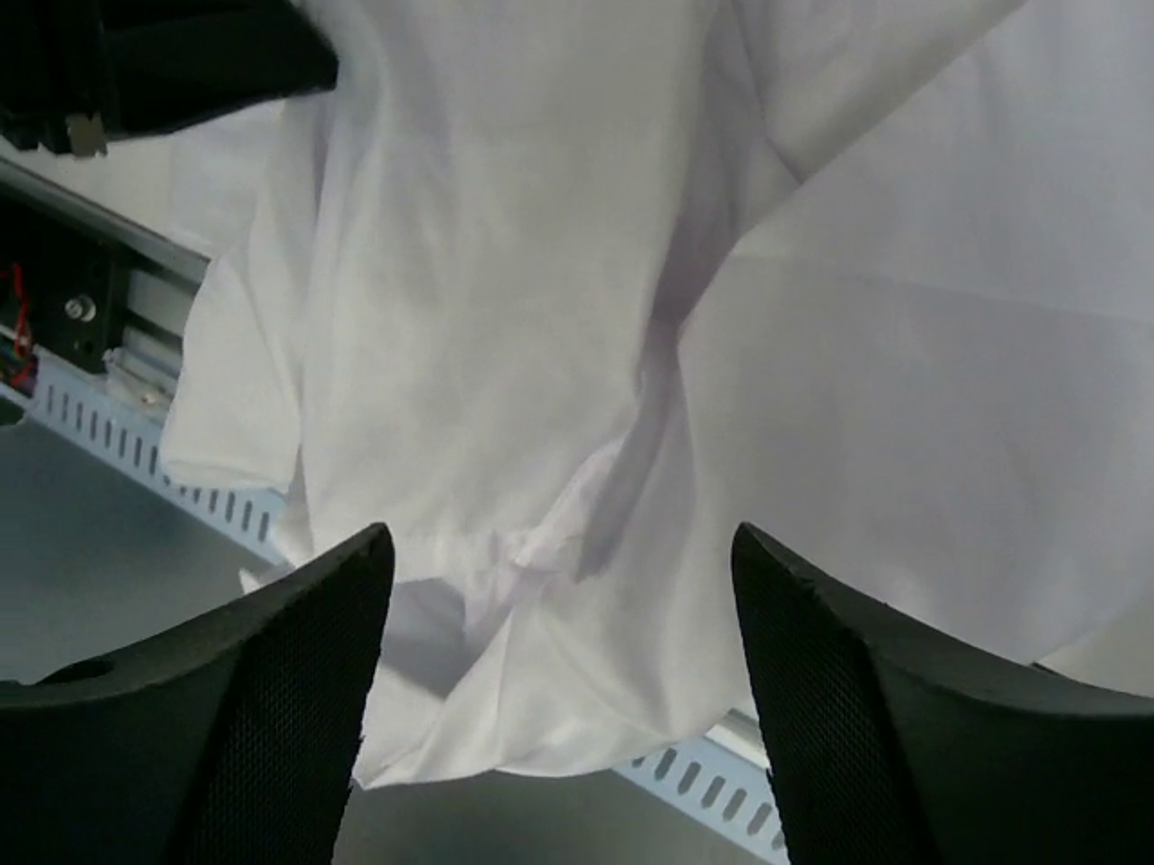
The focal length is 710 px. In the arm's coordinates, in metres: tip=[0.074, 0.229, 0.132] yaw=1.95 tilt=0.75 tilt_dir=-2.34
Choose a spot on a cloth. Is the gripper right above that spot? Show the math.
Cloth: pixel (458, 337)
Spot straight below the gripper: (659, 450)
Gap right in the picture ≈ -0.057 m
Gap up in the picture ≈ 0.036 m
Picture right, in the arm's axes = (cos(yaw), sin(yaw)) = (cos(1.95), sin(1.95)) = (-0.370, 0.929)
Picture up, in the arm's axes = (-sin(yaw), cos(yaw)) = (-0.929, -0.370)
Move = gap right * picture right + gap up * picture up = -0.057 * (-0.370, 0.929) + 0.036 * (-0.929, -0.370) = (-0.012, -0.066) m
New position = tip + move = (0.074, 0.229) + (-0.012, -0.066) = (0.062, 0.163) m
Distance to move = sqrt((-0.012)^2 + (-0.066)^2) = 0.067 m
Lined up (within 0.02 m)? 0.067 >= 0.02, so no
